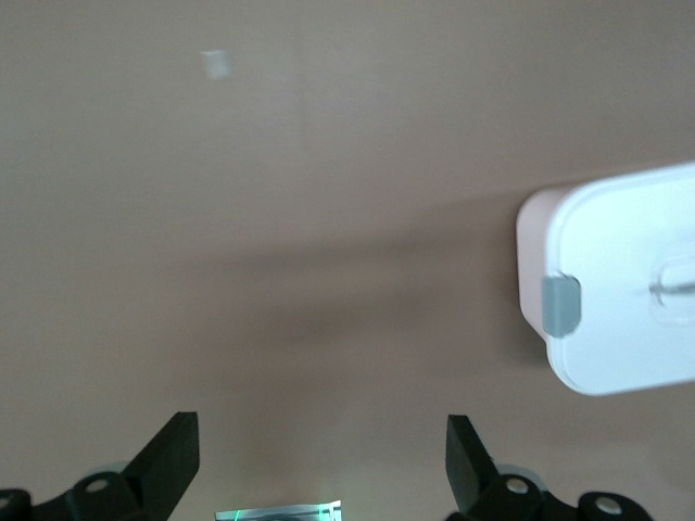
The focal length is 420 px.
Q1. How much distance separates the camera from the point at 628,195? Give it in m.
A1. Roughly 0.420 metres.

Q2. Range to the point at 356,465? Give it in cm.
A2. Roughly 63.0 centimetres.

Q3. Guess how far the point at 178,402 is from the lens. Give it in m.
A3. Roughly 0.593 metres.

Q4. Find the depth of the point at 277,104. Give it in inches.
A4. Roughly 19.5 inches.

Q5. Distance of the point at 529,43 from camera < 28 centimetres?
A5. No.

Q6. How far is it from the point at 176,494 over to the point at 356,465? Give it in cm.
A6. Roughly 55.3 centimetres.

